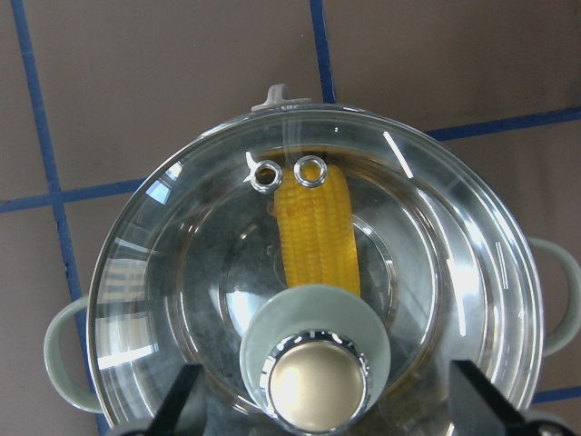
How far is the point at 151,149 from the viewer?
1.151 ft

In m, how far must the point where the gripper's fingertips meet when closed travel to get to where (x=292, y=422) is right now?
0.03

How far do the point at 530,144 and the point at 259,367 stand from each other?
29.2cm

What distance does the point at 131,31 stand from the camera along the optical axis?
341mm

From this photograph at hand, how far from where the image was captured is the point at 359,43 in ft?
1.11

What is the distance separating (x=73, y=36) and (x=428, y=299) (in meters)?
0.34

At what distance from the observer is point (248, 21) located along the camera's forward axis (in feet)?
1.11

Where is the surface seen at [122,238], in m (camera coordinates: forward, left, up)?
(0.224, 0.093, -0.012)

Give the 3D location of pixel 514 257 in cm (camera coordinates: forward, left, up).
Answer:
(22.0, -11.5, -2.2)

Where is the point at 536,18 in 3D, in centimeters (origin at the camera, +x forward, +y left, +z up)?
(33.3, -19.3, 15.7)

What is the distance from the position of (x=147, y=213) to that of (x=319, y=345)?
119mm

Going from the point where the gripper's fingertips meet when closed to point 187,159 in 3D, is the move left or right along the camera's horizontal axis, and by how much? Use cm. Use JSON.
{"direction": "left", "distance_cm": 6.8}

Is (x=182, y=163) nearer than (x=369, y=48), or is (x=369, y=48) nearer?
(x=182, y=163)

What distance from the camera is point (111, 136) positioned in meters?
0.35

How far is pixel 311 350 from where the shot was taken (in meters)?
0.17

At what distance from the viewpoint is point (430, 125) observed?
0.34 m

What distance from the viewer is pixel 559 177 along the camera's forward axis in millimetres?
346

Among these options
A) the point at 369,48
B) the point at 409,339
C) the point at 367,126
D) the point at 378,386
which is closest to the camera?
the point at 378,386

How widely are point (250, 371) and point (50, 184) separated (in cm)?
27.1

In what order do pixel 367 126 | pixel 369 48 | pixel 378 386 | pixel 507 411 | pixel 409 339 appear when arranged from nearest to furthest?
pixel 507 411 < pixel 378 386 < pixel 367 126 < pixel 409 339 < pixel 369 48

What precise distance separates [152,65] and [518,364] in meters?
0.34

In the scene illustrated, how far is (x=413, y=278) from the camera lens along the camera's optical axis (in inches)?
11.25

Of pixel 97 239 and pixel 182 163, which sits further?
pixel 97 239

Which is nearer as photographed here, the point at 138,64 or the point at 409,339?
the point at 409,339

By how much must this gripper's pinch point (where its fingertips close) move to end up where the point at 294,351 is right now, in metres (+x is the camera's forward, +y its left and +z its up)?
(0.008, 0.011, 0.005)

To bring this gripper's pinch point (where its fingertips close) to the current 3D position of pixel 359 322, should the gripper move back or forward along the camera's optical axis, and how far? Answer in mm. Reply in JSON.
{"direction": "forward", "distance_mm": 26}

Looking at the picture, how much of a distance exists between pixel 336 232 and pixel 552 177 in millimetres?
210
